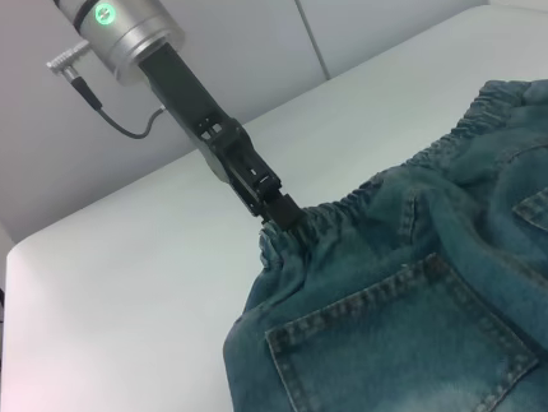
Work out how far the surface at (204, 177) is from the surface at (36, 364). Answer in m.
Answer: ~0.273 m
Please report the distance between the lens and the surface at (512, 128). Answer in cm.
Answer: Roughly 59.4 cm from the viewpoint.
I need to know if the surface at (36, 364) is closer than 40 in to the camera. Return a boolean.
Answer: true
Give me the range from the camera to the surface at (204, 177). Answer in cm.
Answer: Close to 81.0 cm.
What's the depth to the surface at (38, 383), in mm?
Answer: Around 586 mm.
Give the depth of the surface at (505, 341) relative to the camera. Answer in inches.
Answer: About 16.2 in from the camera.
